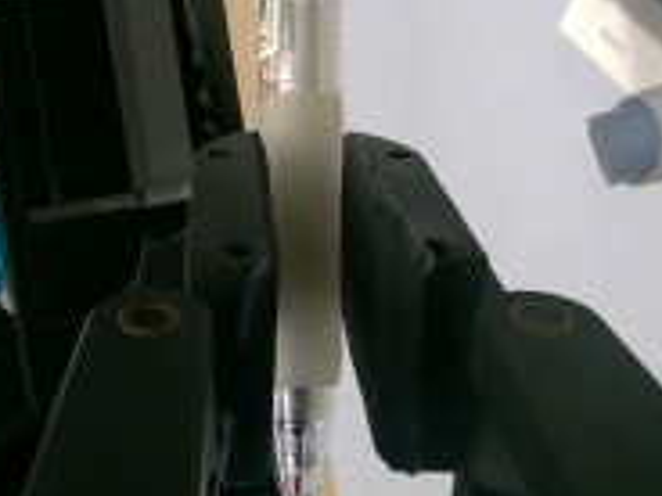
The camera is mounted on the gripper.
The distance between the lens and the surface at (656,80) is 21.8 cm.
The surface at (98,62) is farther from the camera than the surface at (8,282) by 54.9 cm.
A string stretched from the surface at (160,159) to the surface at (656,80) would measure 155.6 cm.
